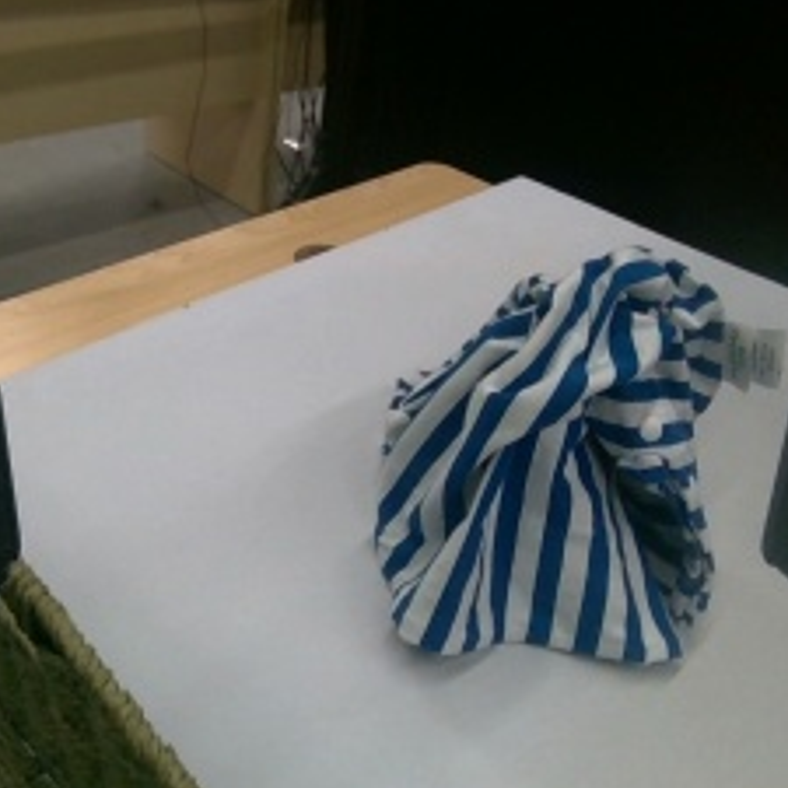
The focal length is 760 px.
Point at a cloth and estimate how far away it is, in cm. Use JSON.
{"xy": [565, 467], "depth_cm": 30.0}
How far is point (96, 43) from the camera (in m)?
1.566
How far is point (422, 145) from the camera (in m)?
1.406
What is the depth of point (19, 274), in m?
1.801
